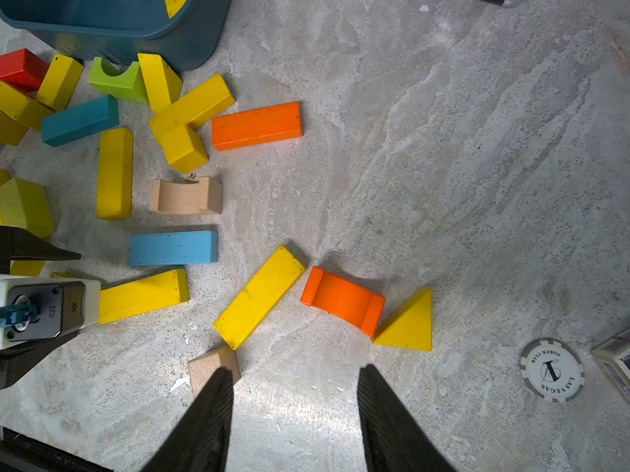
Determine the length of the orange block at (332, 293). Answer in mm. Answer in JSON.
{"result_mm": 60}

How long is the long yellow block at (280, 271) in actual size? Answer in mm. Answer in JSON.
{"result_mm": 91}

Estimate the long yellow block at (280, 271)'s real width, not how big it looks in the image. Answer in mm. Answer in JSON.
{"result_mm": 30}

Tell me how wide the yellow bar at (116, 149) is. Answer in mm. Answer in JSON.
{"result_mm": 34}

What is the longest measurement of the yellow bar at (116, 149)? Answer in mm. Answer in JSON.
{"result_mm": 94}

